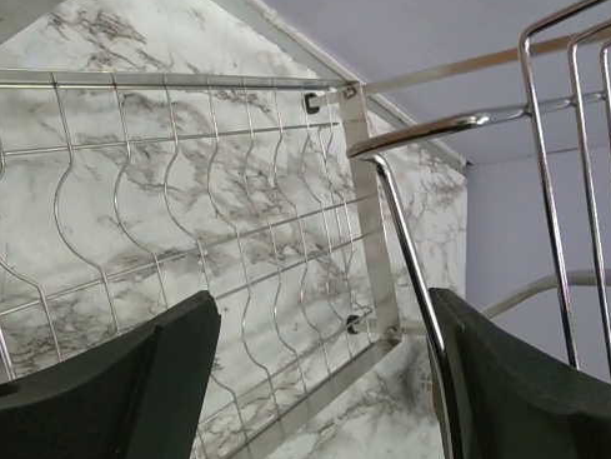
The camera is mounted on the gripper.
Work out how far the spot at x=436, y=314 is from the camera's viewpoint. The z-distance from the camera to the spot at x=436, y=314 is 12.6 cm.
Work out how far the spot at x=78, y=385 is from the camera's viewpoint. The z-distance from the camera to the spot at x=78, y=385 is 7.9 cm.
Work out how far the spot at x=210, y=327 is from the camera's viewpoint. The z-distance from the camera to the spot at x=210, y=327 is 14.3 cm.
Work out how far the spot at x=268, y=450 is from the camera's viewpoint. The z-distance from the camera to the spot at x=268, y=450 is 47.3 cm.
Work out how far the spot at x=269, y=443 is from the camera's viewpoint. The z-distance from the camera to the spot at x=269, y=443 is 47.3 cm.
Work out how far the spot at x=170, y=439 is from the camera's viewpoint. The z-distance from the camera to the spot at x=170, y=439 is 10.9 cm.
